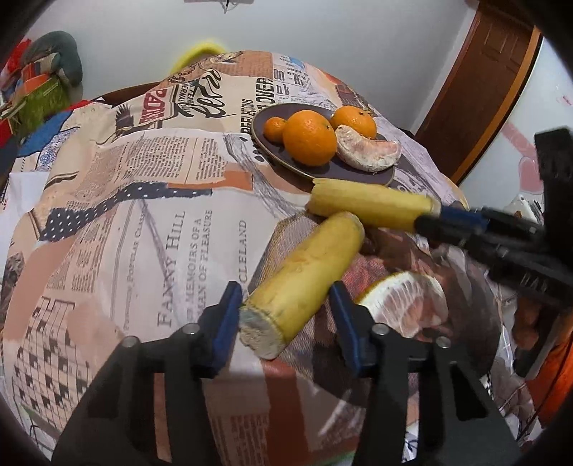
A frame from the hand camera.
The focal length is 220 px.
Of the two, the point at x=162, y=319 and the point at x=268, y=270, which one is farther back?
The point at x=268, y=270.
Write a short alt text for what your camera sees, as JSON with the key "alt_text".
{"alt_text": "Black grippers and long pale yellow pieces above a cloth printed with text, with a dark plate of round orange fruit behind"}
The point at x=331, y=142 — depth?
21.2 cm.
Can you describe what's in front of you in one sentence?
Black grippers are above a table covered with a newspaper-print cloth, among long pale yellow pieces, with a dark plate of round orange fruit further back.
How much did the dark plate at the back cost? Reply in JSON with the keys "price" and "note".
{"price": null, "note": "The price can't be told from the photo."}
Which is the far one, the point at x=320, y=66 or the point at x=323, y=251?
The point at x=320, y=66.
I'd like the distance from the camera to the newspaper-print tablecloth located at x=143, y=222.
13.5 cm.
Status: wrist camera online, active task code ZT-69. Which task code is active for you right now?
ZT-69
